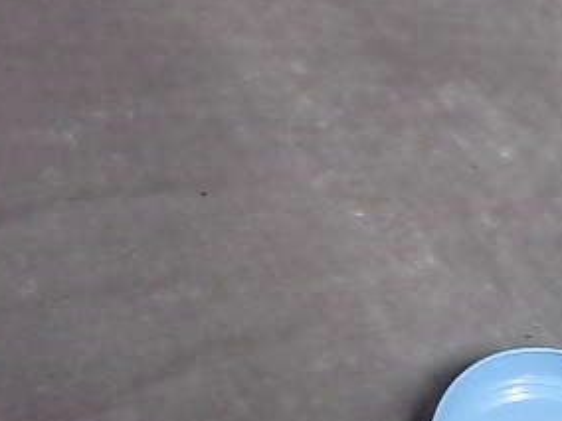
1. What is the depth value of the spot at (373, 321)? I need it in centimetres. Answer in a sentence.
The spot at (373, 321) appears at a camera distance of 54.9 cm.
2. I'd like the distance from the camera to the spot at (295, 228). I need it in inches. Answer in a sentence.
Measured from the camera, the spot at (295, 228) is 23.3 in away.
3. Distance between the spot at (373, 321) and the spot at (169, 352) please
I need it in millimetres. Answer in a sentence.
The distance separating the spot at (373, 321) and the spot at (169, 352) is roughly 128 mm.
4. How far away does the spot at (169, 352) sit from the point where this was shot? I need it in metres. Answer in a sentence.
From where the picture was taken, the spot at (169, 352) is about 0.496 m away.
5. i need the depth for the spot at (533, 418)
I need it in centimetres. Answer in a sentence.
The spot at (533, 418) sits 51.8 cm from the camera.
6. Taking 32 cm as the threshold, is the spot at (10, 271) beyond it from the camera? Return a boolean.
true
